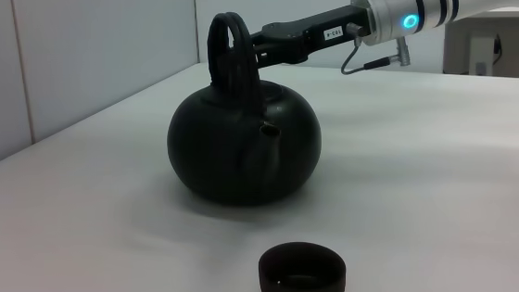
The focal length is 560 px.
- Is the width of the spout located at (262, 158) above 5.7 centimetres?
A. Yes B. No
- B.
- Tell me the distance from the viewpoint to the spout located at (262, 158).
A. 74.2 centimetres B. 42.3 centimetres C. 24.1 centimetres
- B.
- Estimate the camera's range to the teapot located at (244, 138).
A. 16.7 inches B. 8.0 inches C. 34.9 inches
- A.
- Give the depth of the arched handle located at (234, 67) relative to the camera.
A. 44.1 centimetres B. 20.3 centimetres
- A.
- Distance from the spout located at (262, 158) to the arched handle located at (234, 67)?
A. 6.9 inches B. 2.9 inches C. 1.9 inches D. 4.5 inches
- B.
